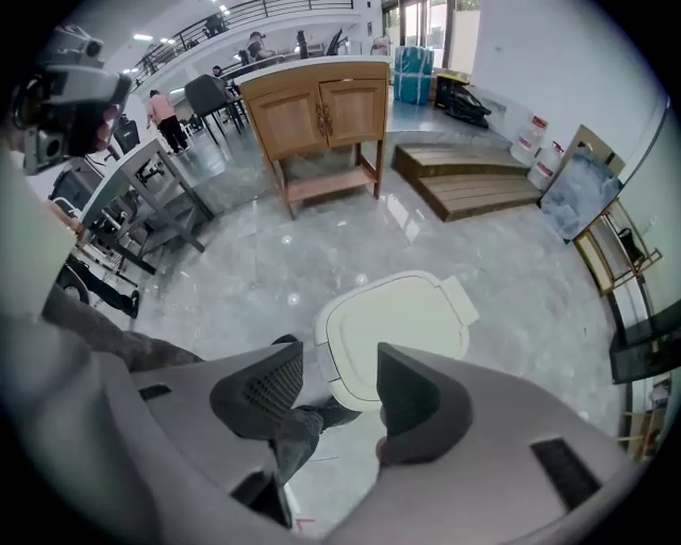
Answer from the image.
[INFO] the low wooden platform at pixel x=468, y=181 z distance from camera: 91.5 centimetres
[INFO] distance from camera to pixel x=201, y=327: 68.5 centimetres
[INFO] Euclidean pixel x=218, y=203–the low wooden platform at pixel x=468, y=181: 191.4 centimetres
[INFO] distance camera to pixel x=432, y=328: 25.8 centimetres
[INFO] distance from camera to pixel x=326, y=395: 53.3 centimetres
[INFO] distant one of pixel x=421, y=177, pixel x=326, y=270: pixel x=421, y=177
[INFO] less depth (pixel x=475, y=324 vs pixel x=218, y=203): pixel x=475, y=324
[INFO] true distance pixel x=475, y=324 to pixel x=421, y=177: 93.7 centimetres
